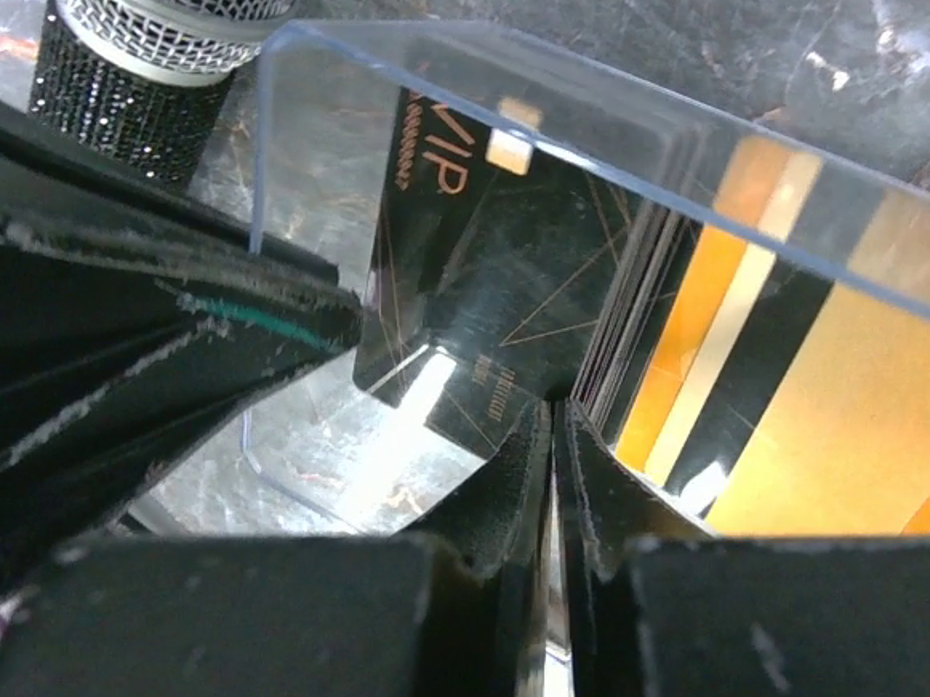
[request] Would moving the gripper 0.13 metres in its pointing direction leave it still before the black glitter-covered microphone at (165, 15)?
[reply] No.
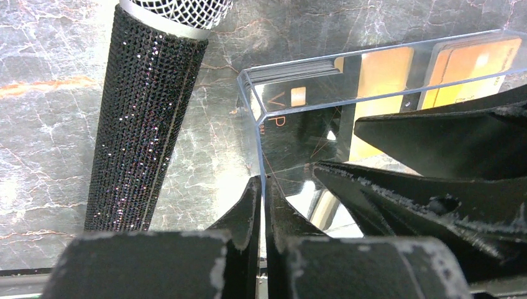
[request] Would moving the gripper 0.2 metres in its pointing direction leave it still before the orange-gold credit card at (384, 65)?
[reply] No.
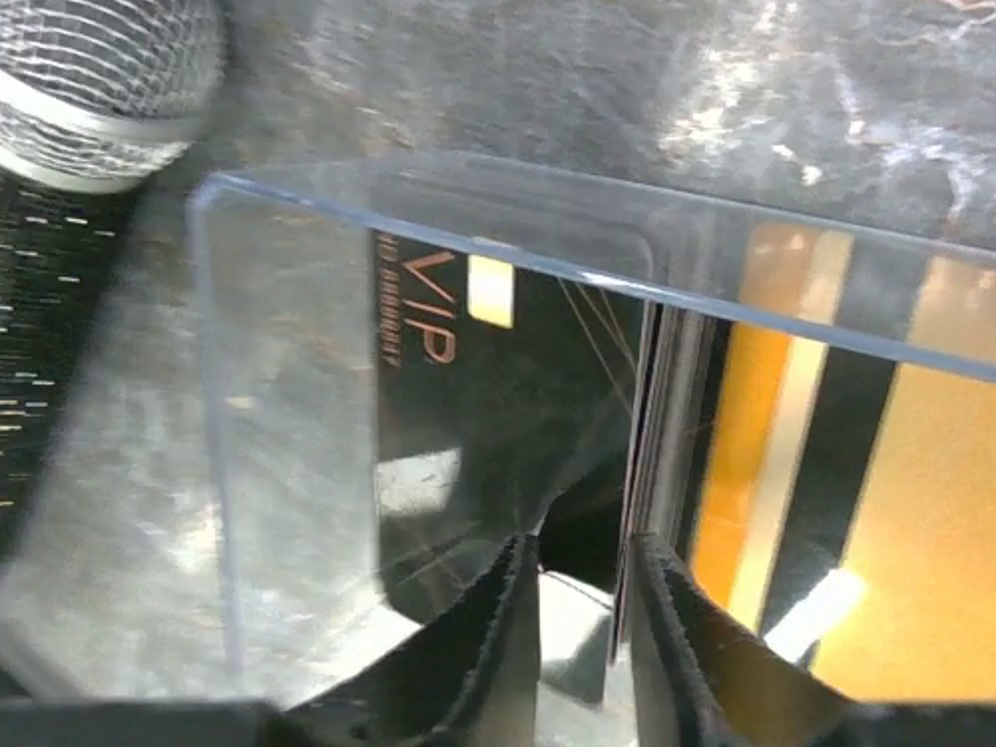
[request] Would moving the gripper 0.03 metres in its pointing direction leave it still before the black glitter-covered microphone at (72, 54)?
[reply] Yes.
